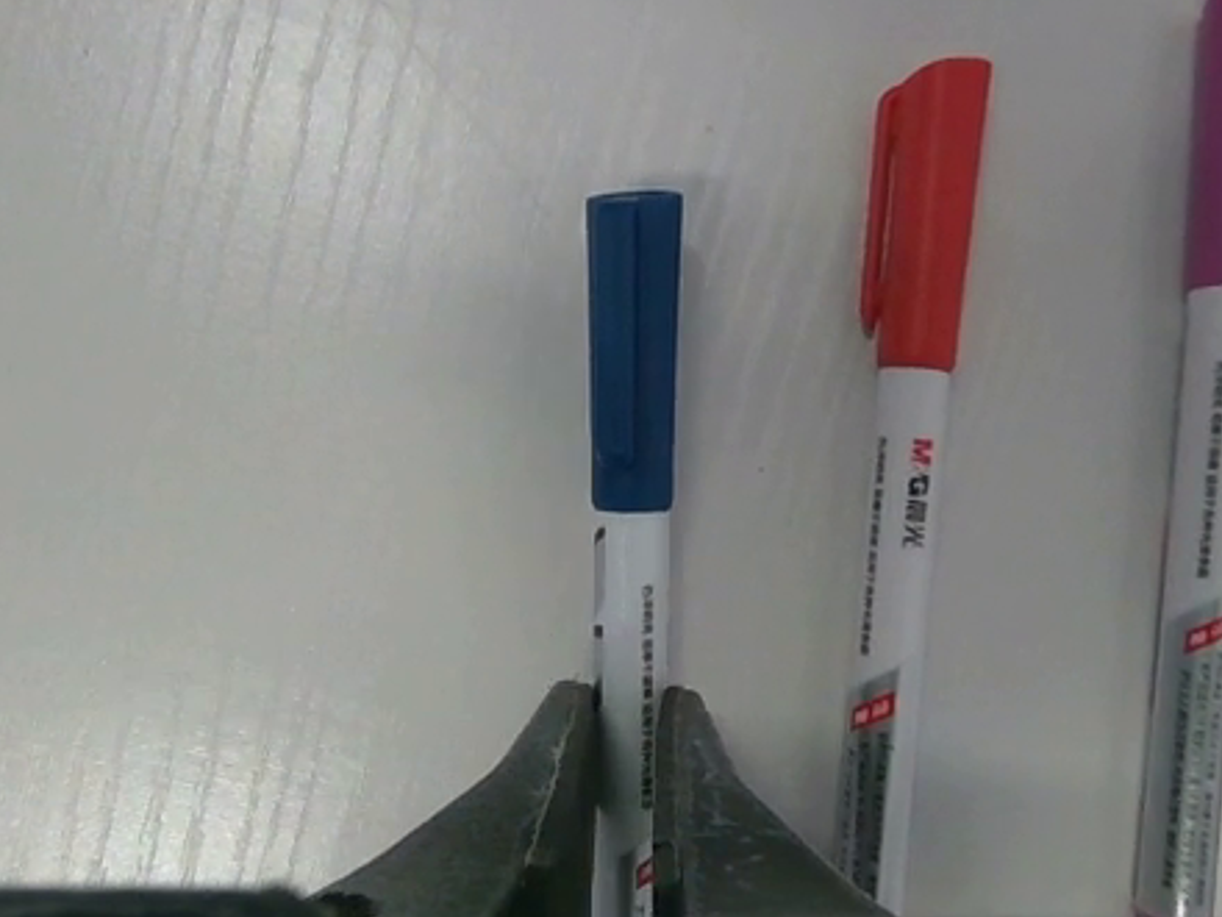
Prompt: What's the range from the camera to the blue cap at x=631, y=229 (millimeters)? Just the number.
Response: 137

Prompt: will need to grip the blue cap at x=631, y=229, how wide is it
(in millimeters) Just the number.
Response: 11

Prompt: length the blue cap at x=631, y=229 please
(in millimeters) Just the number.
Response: 41

